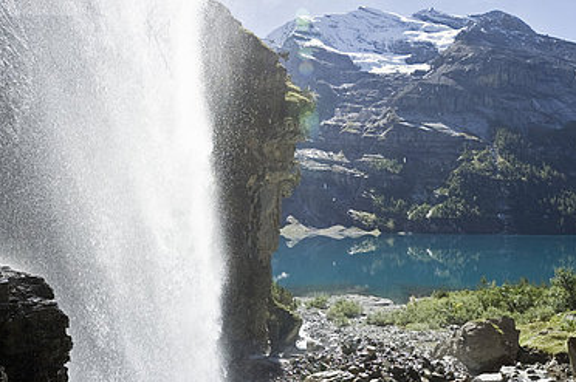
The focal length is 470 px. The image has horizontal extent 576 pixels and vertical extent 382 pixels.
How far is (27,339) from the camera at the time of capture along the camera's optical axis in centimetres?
765

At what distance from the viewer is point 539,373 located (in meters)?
19.8

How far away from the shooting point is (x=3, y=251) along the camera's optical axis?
1536 centimetres

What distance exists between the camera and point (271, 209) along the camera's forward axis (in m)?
30.0

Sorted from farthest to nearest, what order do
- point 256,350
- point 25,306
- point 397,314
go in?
1. point 397,314
2. point 256,350
3. point 25,306

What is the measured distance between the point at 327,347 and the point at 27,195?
19.7 metres

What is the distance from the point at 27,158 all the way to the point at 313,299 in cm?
4233

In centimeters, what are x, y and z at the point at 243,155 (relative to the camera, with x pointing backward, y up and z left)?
(-2734, 203, 249)

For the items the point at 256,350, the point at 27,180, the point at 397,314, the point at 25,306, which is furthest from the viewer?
the point at 397,314

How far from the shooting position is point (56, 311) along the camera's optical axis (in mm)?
8051

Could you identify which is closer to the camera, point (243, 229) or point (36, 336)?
point (36, 336)

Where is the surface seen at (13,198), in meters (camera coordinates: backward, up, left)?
(-15.56, -0.27, 8.80)

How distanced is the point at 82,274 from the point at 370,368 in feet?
42.1

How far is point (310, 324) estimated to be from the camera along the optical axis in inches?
1541

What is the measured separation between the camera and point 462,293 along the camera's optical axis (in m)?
49.0

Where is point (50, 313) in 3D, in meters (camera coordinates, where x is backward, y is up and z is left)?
(-7.96, -2.05, 3.94)

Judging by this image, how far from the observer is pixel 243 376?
22350mm

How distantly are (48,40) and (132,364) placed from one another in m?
12.7

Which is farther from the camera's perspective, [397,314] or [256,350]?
[397,314]

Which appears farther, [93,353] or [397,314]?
[397,314]

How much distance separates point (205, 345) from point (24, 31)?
1524 cm

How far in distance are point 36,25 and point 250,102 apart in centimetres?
1195

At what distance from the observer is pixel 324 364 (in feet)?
77.3
